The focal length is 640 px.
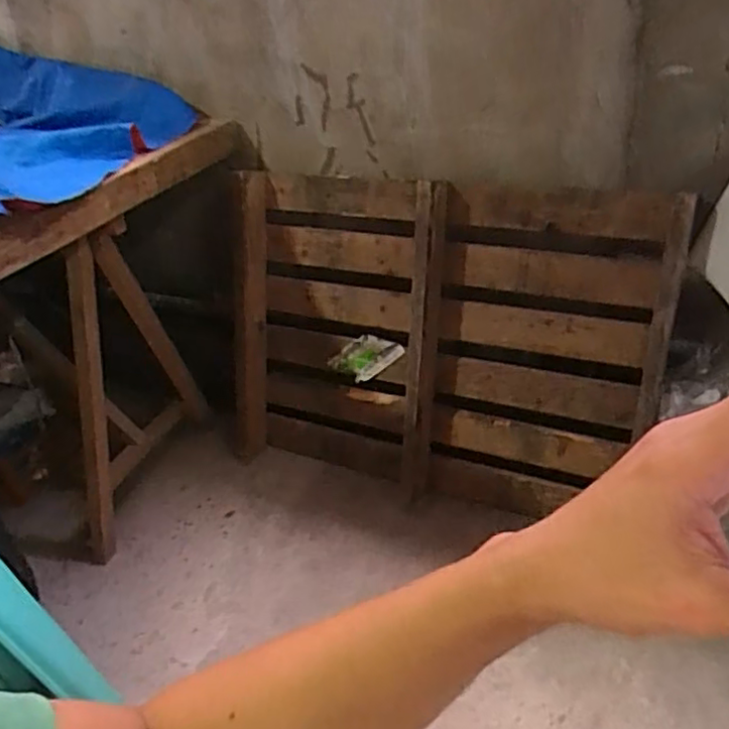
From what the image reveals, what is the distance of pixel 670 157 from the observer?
3.693 feet

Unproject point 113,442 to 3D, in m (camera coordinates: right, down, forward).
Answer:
(-0.590, 0.182, 1.500)

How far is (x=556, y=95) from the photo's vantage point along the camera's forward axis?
1203 millimetres

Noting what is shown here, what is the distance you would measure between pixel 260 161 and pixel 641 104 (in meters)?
0.801

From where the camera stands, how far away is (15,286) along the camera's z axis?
146.2 centimetres

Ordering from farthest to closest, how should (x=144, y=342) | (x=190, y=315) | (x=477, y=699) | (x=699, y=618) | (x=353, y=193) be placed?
1. (x=190, y=315)
2. (x=144, y=342)
3. (x=353, y=193)
4. (x=477, y=699)
5. (x=699, y=618)

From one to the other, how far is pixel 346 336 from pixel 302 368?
15.5 cm

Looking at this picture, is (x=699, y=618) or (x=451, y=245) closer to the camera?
(x=699, y=618)

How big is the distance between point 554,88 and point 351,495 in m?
0.971

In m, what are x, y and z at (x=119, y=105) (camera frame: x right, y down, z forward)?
(-0.518, -0.548, 1.343)

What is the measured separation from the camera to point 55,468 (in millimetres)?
1561

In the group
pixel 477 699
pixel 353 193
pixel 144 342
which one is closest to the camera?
pixel 477 699

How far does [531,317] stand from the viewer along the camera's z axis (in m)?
1.290

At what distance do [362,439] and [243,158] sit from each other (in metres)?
0.706

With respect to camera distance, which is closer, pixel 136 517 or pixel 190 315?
pixel 136 517

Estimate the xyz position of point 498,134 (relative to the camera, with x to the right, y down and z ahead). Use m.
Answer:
(0.277, -0.475, 1.312)

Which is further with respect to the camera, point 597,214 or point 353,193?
point 353,193

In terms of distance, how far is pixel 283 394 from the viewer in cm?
161.7

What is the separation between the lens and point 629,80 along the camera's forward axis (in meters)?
1.148

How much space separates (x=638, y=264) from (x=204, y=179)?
3.130 feet

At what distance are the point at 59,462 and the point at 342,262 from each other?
2.783 ft

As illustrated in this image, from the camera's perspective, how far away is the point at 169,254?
1.608 meters

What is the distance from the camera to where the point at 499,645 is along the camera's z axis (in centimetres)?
25.2
